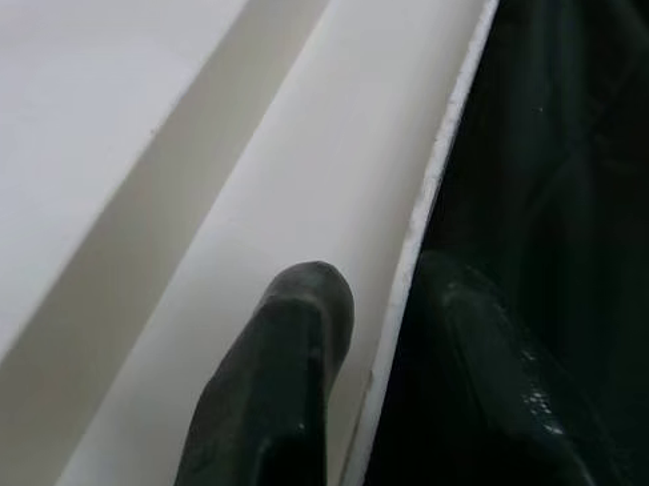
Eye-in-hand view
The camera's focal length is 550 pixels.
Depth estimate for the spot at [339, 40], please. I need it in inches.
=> 7.8 in.
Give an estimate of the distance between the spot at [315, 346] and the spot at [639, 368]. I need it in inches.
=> 3.0 in.
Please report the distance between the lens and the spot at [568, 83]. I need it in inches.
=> 6.4 in.
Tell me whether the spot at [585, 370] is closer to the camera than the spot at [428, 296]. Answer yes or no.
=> No.
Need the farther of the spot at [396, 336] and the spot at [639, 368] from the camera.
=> The spot at [639, 368].
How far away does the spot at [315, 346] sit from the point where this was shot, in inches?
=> 2.7 in.
